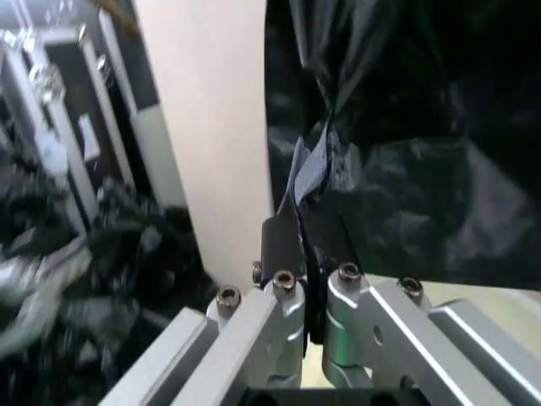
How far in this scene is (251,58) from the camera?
517 millimetres

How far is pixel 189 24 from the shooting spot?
574 mm

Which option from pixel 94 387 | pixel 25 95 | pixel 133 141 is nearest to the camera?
pixel 94 387

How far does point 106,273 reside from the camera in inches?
29.77

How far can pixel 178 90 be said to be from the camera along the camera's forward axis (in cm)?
65.4

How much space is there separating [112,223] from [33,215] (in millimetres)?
245

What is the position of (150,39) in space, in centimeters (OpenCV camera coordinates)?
(-27.7, -29.5, 65.2)

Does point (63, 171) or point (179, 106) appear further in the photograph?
point (63, 171)

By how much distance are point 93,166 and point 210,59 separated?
24.98 inches

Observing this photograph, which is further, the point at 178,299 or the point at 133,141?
the point at 133,141

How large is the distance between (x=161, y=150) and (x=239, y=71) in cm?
60.5

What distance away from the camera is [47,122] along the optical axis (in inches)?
33.84

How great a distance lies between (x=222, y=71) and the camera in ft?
1.853

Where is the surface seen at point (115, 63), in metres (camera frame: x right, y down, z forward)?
(-0.645, -0.448, 1.161)

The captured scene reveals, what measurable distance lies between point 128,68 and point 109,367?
0.942m

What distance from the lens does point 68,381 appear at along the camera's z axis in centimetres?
59.3

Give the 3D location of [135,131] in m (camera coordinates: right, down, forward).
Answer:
(-0.518, -0.215, 1.080)

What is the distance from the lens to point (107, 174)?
1000 millimetres

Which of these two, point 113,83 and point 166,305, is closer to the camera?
point 166,305

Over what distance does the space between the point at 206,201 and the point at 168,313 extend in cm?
23.3

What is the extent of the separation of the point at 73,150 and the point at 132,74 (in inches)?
16.12

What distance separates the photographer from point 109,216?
0.743 meters

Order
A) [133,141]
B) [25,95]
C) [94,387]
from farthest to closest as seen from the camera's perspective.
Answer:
[133,141] → [25,95] → [94,387]
